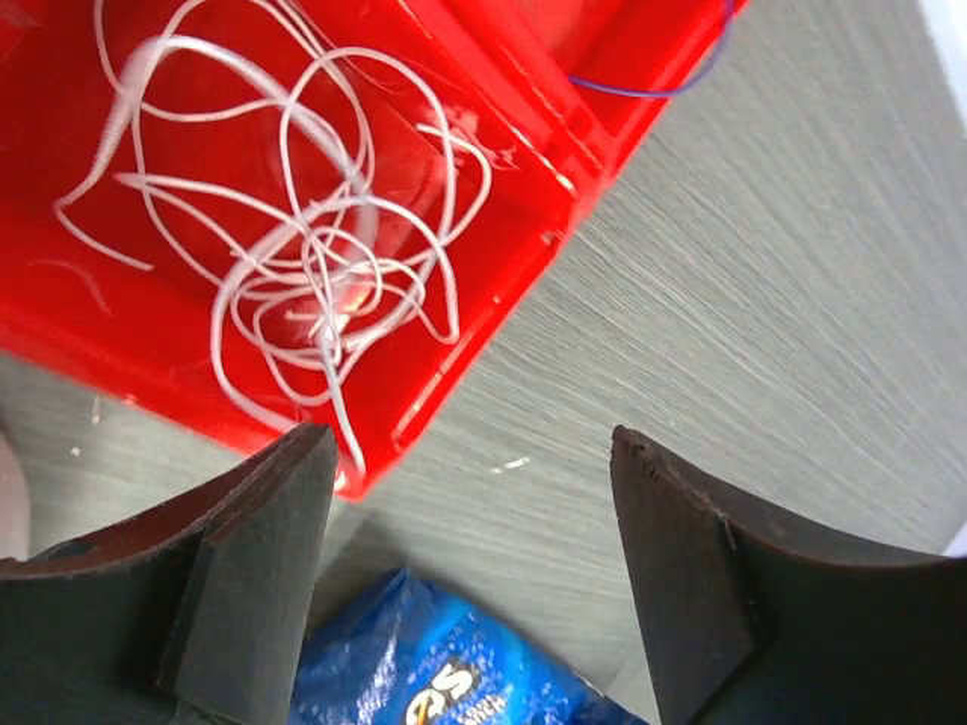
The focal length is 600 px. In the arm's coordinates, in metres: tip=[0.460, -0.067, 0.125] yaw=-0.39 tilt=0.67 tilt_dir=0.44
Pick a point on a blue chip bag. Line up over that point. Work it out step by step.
Blue chip bag: pixel (411, 656)
Going straight down, the gripper lands at: (367, 338)
Error right in the image ≈ 0.007 m
Error up in the image ≈ -0.157 m
Image right, in the arm's axes = (cos(yaw), sin(yaw)) = (cos(-0.39), sin(-0.39)) = (0.925, -0.380)
Image up, in the arm's axes = (-sin(yaw), cos(yaw)) = (0.380, 0.925)
Move = error right · image right + error up · image up = 0.007 · (0.925, -0.380) + (-0.157) · (0.380, 0.925) = (-0.053, -0.148) m
New position = tip + move = (0.460, -0.067) + (-0.053, -0.148) = (0.407, -0.215) m
Distance to move = √((-0.053)² + (-0.148)²) = 0.157 m
Lined up to begin with (within 0.02 m)? 0.157 ≥ 0.02, so no
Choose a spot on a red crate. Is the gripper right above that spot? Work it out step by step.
Red crate: pixel (112, 325)
Going straight down, the gripper lands at: (367, 338)
Error right in the image ≈ -0.074 m
Error up in the image ≈ 0.026 m
Image right, in the arm's axes = (cos(yaw), sin(yaw)) = (cos(-0.39), sin(-0.39)) = (0.925, -0.380)
Image up, in the arm's axes = (-sin(yaw), cos(yaw)) = (0.380, 0.925)
Move = error right · image right + error up · image up = -0.074 · (0.925, -0.380) + 0.026 · (0.380, 0.925) = (-0.059, 0.052) m
New position = tip + move = (0.460, -0.067) + (-0.059, 0.052) = (0.401, -0.015) m
Distance to move = √((-0.059)² + 0.052²) = 0.079 m
Lined up (within 0.02 m)? 0.079 ≥ 0.02, so no
